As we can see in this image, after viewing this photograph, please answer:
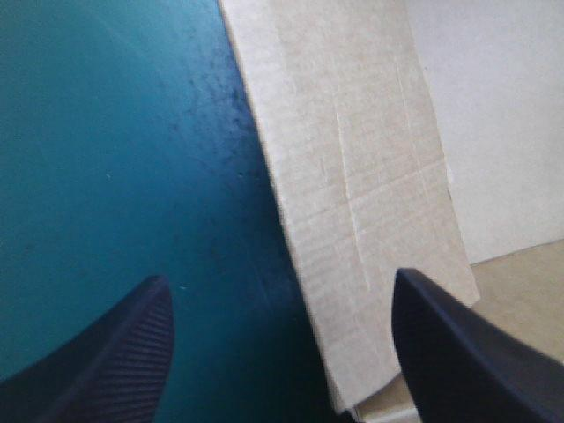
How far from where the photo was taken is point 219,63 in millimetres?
252

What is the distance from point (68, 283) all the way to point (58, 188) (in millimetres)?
57

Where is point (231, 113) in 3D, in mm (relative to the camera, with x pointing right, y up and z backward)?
(-28, 45, -256)

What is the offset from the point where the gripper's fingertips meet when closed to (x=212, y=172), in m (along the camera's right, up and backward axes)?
(-0.041, 0.042, -0.139)

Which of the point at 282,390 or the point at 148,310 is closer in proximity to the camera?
the point at 148,310

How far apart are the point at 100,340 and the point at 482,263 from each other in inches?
9.56

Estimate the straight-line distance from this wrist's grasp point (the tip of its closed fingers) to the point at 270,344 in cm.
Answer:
16.3

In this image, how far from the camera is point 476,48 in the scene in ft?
0.837

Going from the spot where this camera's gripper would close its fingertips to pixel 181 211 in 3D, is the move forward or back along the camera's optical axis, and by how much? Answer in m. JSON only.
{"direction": "forward", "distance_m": 0.141}

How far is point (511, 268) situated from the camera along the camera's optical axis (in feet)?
0.871

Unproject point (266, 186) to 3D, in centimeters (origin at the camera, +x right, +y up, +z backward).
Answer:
(-0.7, 0.2, -26.1)

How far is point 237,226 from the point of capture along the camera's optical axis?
0.863 ft

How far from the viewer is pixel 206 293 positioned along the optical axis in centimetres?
26.6

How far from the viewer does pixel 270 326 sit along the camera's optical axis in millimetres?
269

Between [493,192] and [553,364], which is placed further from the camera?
[493,192]

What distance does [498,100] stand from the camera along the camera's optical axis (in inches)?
10.16

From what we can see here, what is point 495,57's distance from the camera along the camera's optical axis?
256mm

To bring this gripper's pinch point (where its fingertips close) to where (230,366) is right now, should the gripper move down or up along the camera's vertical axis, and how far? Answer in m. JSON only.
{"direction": "down", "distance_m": 0.077}

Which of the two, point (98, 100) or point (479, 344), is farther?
point (98, 100)

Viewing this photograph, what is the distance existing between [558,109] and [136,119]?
0.248 m

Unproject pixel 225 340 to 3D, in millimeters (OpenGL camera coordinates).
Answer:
(-33, -93, -269)

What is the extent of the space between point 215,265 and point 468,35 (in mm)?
201

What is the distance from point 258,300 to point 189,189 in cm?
8.0

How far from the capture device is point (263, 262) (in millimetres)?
265

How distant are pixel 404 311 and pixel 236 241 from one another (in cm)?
16.5
